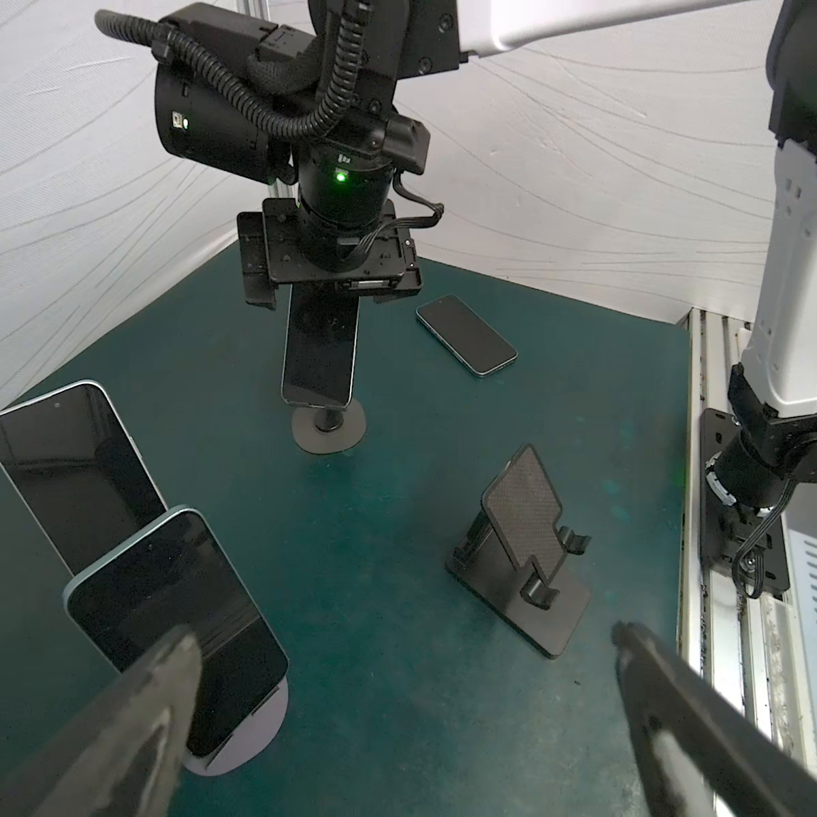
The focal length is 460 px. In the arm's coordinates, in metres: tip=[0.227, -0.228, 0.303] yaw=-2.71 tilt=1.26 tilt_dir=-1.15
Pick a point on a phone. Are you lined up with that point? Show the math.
Phone: at (167, 580)
Going straight down, the gripper lands at: (397, 811)
Offset right in the image ~ -0.125 m
Offset up in the image ~ 0.076 m
Image right, in the arm's axes = (cos(yaw), sin(yaw)) = (cos(-2.71), sin(-2.71)) = (-0.908, -0.418)
Image up, in the arm's axes = (-sin(yaw), cos(yaw)) = (0.418, -0.908)
Move = offset right * image right + offset up * image up = -0.125 * (-0.908, -0.418) + 0.076 * (0.418, -0.908) = (0.145, -0.017) m
Goal = tip + move = (0.227, -0.228) + (0.145, -0.017) = (0.372, -0.245) m
Distance to move = sqrt(0.145**2 + (-0.017)**2) = 0.146 m
Lined up (within 0.02 m)? 0.146 >= 0.02, so no
